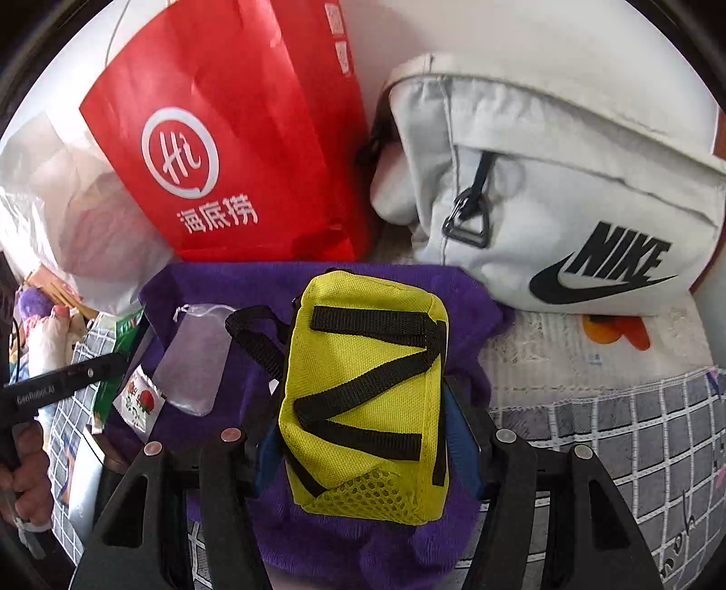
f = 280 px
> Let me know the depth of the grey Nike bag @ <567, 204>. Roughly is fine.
~5 inches
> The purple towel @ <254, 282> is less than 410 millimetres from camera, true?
yes
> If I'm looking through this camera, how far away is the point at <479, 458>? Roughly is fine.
~3 inches
